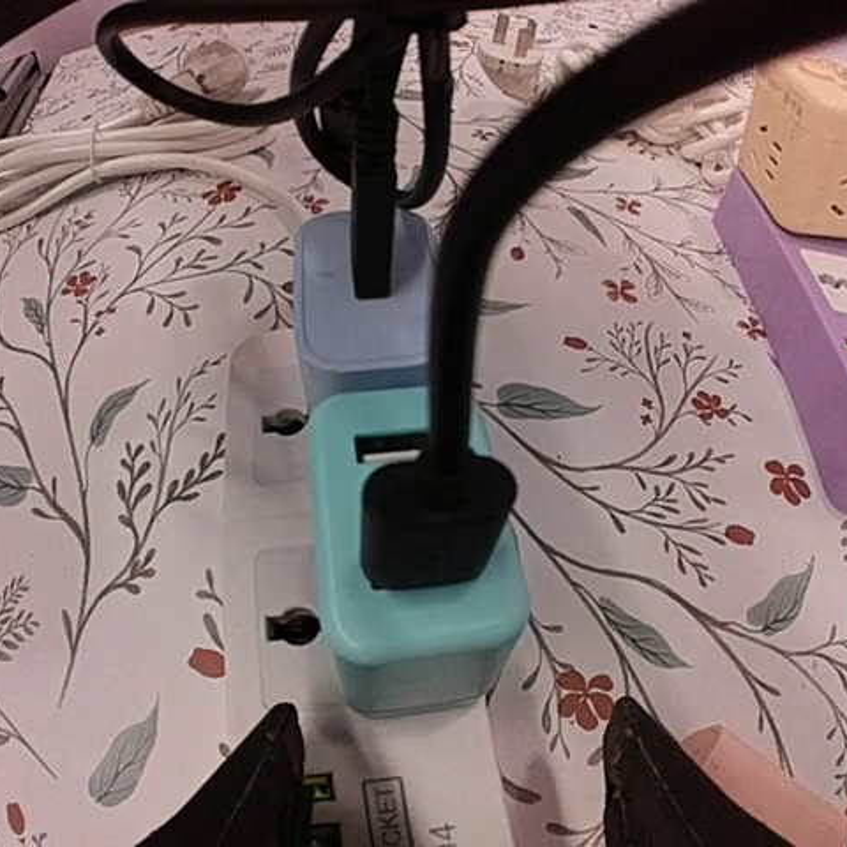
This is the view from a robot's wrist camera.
- If you cropped rows off the top of the photo one at a time, which of the black USB plug located at (434, 521) or the purple power strip located at (840, 344) would disappear first?
- the purple power strip
- Which vertical rule-of-thirds line is the white power strip located at (270, 530) farther from: right or left?
- right
- Would the white power strip located at (270, 530) take up less of the picture if it were relocated to the black USB plug located at (434, 521)'s position?
- no
- In a depth visualization where nearer surfaces are drawn brighter, which would appear darker, the pale blue charger located at (364, 309) or the purple power strip located at (840, 344)?
- the purple power strip
- Suppose someone insists the teal charger cube located at (417, 609) is not closer to the camera than the white power strip located at (270, 530). Are they wrong or right?
- wrong
- Rotate this image 180 degrees: would the purple power strip located at (840, 344) then appear higher than the black USB plug located at (434, 521)?
- no
